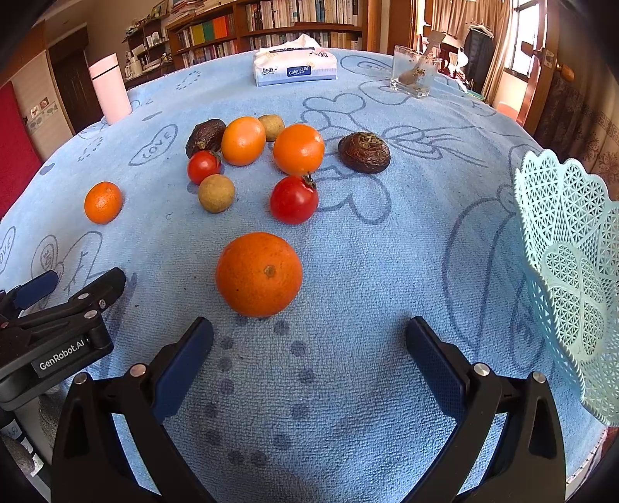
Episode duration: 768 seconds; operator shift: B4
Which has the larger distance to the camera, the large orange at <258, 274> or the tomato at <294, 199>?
the tomato
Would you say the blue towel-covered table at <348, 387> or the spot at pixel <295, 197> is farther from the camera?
the spot at pixel <295, 197>
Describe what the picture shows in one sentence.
A black gripper reaches over a table covered in blue cloth, with assorted small round fruits, a lattice basket, a tissue pack and a glass on it, and bookshelves in the background.
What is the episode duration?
768 seconds
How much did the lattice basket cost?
Can't tell from the photo.
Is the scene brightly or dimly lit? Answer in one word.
Brightly
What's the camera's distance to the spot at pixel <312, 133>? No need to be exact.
about 0.15 m
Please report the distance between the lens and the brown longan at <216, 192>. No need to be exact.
about 0.14 m
